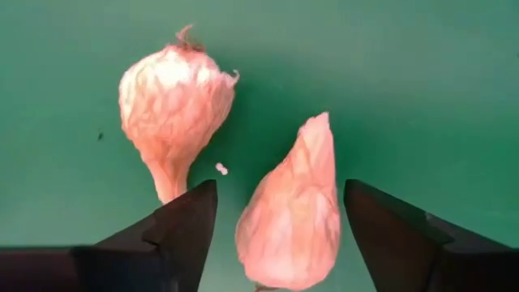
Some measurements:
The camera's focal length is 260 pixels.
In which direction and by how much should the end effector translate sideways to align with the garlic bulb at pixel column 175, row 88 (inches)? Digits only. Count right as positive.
-1.4
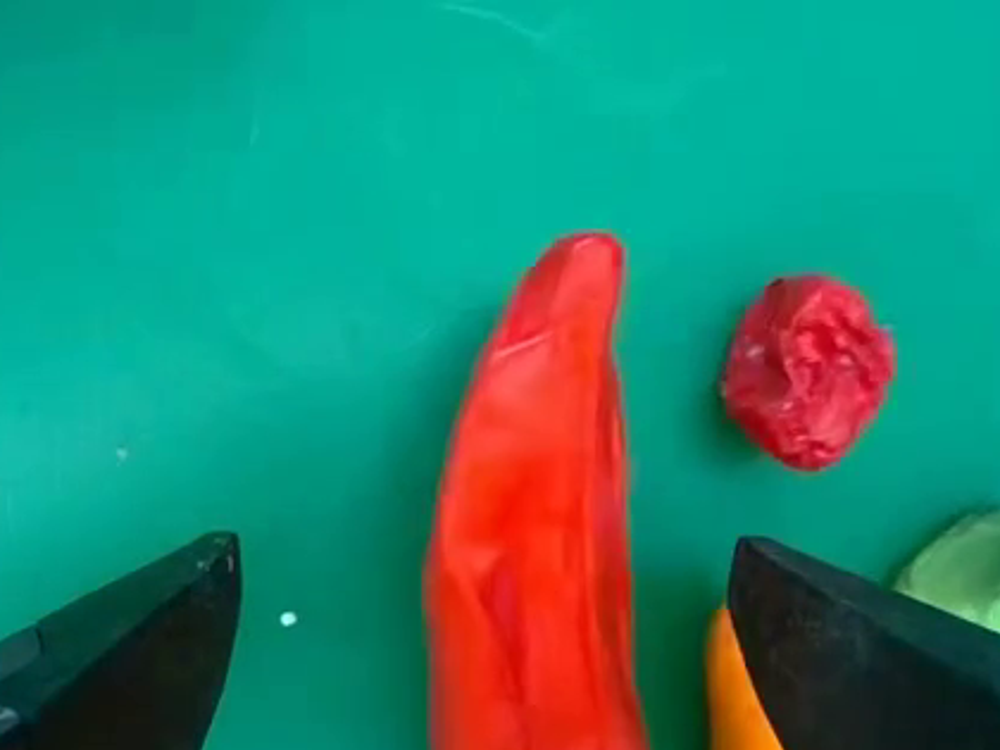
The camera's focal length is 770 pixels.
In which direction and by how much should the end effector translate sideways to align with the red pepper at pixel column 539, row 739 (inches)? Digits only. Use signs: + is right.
+0.4
